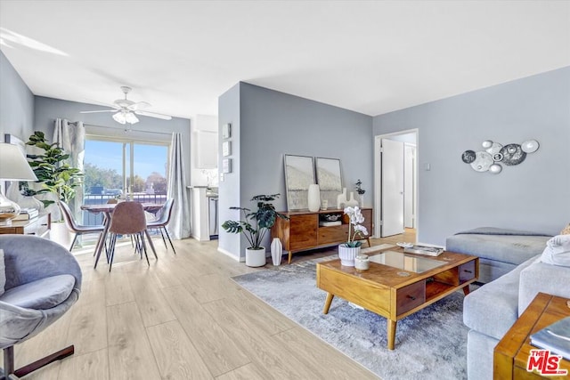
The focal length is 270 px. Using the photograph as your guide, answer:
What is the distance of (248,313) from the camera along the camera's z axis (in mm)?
2252

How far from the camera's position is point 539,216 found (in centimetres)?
351

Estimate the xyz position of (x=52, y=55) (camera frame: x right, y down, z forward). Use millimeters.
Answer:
(-2580, -1496, 3006)

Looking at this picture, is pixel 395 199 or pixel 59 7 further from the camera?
pixel 395 199

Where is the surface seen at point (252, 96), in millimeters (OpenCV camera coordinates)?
(-465, -1339, 3869)

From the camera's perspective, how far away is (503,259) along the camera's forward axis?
8.65ft

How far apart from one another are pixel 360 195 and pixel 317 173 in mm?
1142

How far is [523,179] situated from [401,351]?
11.0ft

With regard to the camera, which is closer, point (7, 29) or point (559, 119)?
point (7, 29)

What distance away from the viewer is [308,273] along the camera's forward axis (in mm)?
3273

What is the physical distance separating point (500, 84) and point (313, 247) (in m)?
3.52

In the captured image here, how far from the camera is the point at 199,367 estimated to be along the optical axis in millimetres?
1581

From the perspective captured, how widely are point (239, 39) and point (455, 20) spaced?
6.47 ft

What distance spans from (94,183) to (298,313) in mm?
4649

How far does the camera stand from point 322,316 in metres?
2.18

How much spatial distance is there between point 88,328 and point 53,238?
9.27 ft

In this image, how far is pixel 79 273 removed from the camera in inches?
71.0

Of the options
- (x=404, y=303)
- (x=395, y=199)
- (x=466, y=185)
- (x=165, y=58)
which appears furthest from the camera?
(x=395, y=199)

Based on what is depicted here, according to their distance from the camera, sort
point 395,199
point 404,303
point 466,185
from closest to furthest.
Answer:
1. point 404,303
2. point 466,185
3. point 395,199

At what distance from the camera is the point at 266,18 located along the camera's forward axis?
235cm

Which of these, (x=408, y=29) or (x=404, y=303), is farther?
(x=408, y=29)

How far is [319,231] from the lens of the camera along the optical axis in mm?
4070

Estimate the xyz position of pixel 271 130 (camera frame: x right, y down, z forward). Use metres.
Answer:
(-0.21, -0.90, 4.07)
